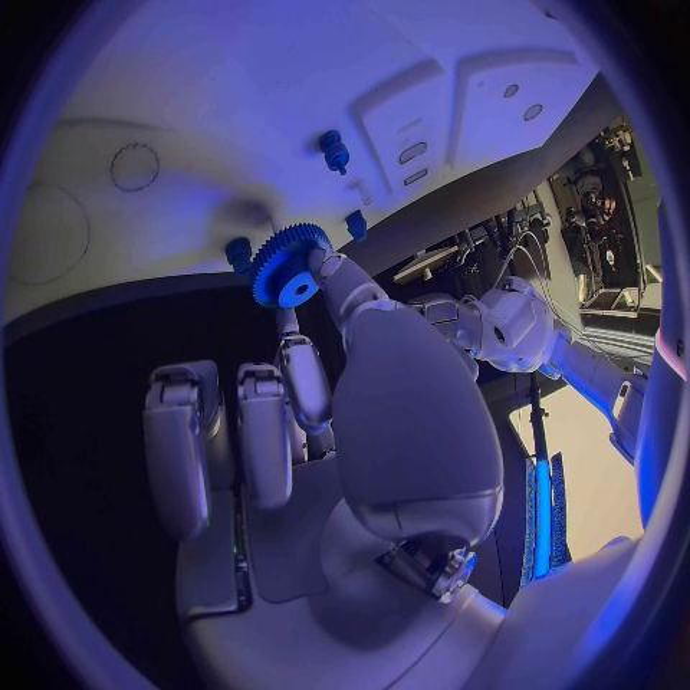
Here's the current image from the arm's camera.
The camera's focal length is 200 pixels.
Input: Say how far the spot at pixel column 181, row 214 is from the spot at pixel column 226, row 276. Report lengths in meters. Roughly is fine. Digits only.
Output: 0.10
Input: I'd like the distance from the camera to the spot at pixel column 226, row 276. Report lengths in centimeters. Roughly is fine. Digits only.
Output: 18
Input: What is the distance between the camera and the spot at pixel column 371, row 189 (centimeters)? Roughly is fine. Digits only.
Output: 16
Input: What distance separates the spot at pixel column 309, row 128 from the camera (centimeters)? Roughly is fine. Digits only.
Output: 8
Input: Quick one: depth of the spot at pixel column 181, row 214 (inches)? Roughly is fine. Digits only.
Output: 3
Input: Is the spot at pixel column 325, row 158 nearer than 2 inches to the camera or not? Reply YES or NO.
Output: NO
